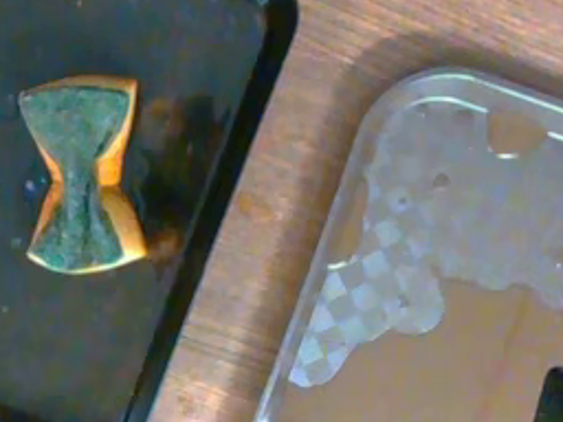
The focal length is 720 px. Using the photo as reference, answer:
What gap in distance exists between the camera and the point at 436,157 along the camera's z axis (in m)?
0.375

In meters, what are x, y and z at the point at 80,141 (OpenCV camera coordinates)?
(-0.094, -0.032, 0.323)

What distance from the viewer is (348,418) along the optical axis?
38.7cm

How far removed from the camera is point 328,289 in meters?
0.377

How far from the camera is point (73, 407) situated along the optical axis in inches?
14.46

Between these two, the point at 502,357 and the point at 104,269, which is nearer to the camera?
the point at 104,269

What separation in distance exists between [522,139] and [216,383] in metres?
0.201

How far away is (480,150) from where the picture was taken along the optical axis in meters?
0.378

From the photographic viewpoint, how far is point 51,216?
1.085 feet

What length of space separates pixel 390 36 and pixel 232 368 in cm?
18.9

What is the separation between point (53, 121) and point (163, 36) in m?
0.072

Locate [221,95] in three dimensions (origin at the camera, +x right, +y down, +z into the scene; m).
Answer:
(-0.031, -0.058, 0.357)

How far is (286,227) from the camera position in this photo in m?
0.372

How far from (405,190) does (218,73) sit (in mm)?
112

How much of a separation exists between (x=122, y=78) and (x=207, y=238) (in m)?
0.091

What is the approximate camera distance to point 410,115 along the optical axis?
37.1 cm

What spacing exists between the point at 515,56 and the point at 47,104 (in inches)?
9.27

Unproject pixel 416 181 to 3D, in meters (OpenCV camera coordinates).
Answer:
(0.067, -0.016, 0.376)

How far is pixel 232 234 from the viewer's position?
36.9 cm
